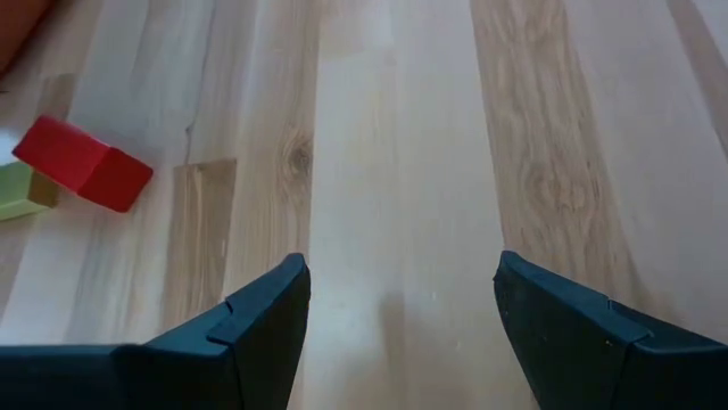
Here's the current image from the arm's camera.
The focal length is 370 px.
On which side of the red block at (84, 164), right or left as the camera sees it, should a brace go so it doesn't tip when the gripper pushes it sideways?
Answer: left
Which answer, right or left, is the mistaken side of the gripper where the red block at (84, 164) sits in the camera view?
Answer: right
